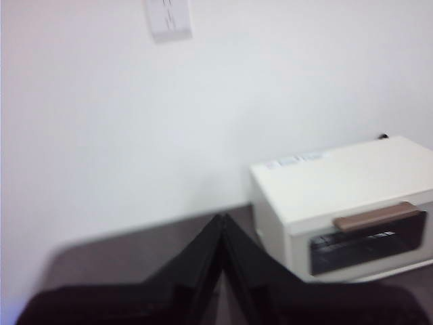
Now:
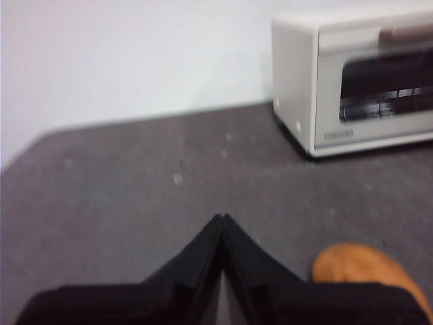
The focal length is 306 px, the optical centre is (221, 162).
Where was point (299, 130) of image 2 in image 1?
hidden
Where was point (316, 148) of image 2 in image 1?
hidden
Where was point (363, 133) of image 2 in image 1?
[328, 277]
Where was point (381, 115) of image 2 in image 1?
[339, 265]
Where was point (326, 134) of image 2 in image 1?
hidden
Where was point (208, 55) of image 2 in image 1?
[197, 174]
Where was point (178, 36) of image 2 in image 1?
[172, 162]
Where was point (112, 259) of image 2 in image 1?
out of view
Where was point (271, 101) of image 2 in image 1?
[253, 205]
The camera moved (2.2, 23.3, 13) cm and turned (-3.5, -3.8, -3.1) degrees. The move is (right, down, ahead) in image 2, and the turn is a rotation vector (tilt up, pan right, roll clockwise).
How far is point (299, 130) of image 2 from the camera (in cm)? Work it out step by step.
Match in image 1: hidden, so can't triangulate
Estimated depth ≈ 47.9 cm
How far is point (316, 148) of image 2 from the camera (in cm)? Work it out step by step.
Match in image 1: hidden, so can't triangulate
Estimated depth ≈ 44.9 cm
